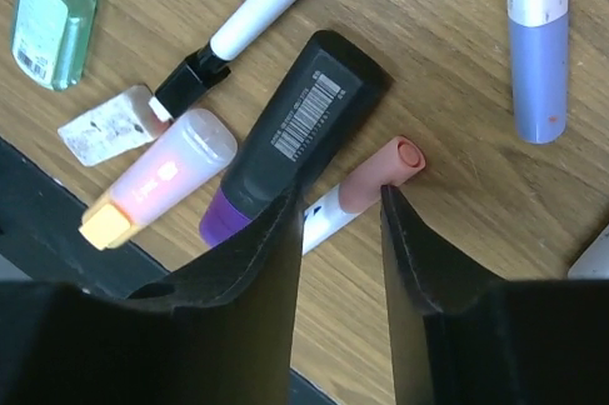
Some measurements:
<question>how far away is the slim pink-capped pen at pixel [390, 165] from the camera in this shot</question>
<answer>0.144 m.</answer>
<question>What's the left-right separation from the fingertips to the slim pink-capped pen at pixel [390, 165]?</question>
<answer>0.015 m right.</answer>
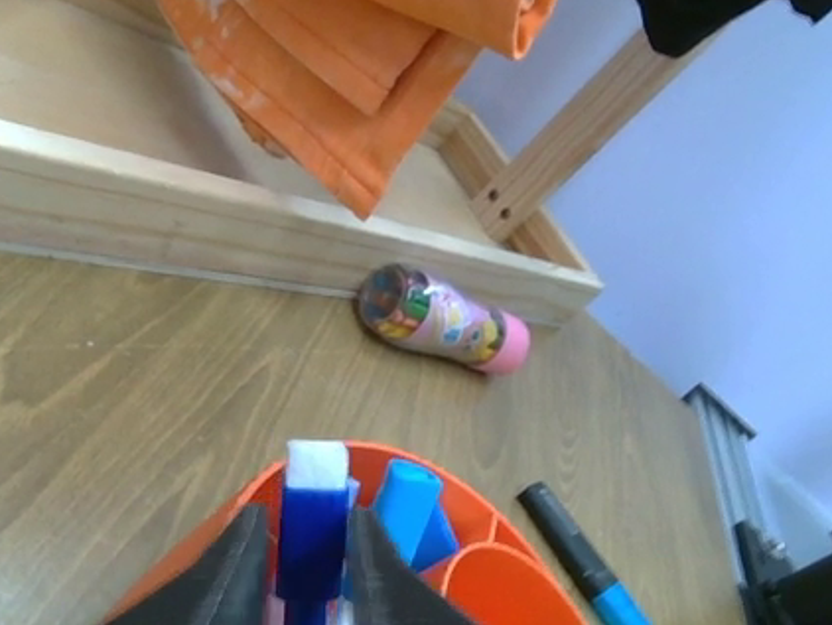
<question>how far away is the blue cap at pixel [314, 515] from the camera in this shot</question>
<answer>0.145 m.</answer>
<question>What's the left-right separation from the fingertips to the blue cap at pixel [314, 515]?</question>
<answer>0.001 m right.</answer>
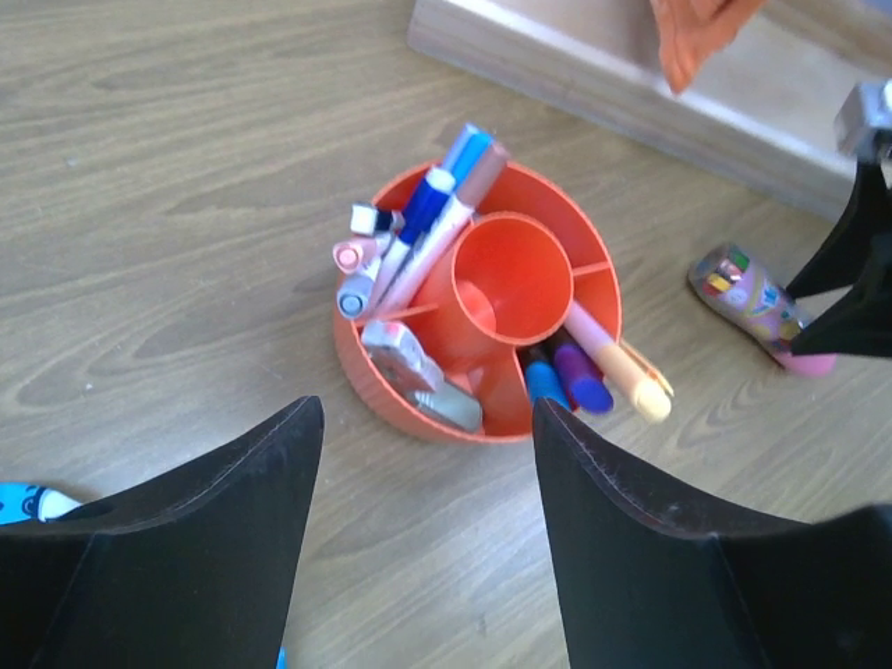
<question>how far away is the red-orange bowl at pixel [383, 397] from the camera in this shot</question>
<answer>0.264 m.</answer>
<question>What's the left-right separation from the fingertips to the red-orange bowl at pixel [383, 397]?</question>
<answer>0.025 m left.</answer>
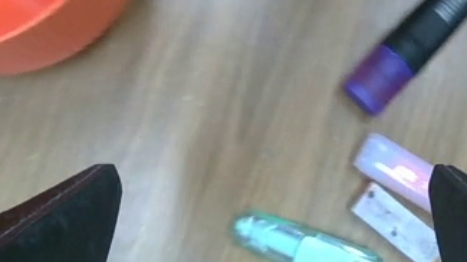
<question>how far away is the purple-black highlighter from the camera in this shot</question>
<answer>0.313 m.</answer>
<question>What's the left-right separation from the fingertips to the pale green marker?</question>
<answer>0.013 m right.</answer>
